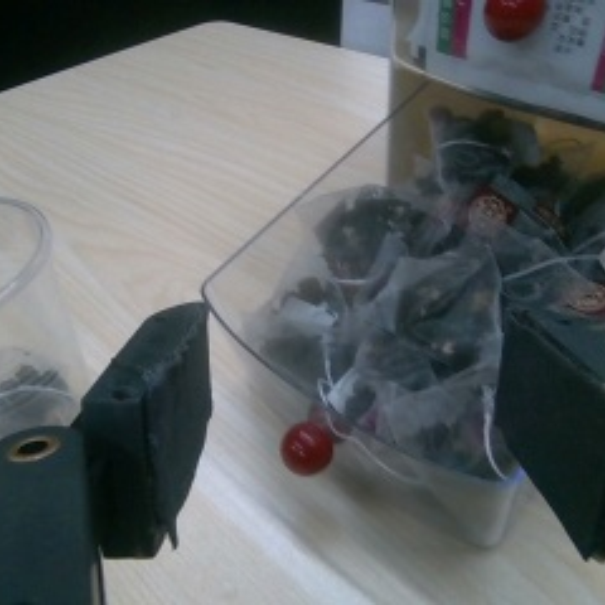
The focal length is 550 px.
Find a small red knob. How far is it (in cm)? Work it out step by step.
Location: (306, 447)
Opposite edges: (281, 448), (334, 448)
Apparent size = 334 − 281 = 53 px
True size ≈ 1.7 cm
Depth = focal length × true size ÷ apparent size = 550 × 1.7 ÷ 53 = 17.6 cm
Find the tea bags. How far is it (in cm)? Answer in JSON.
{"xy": [414, 323], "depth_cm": 18.3}
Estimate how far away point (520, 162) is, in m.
0.23
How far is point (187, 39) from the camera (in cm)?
58.3
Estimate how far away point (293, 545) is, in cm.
18.7
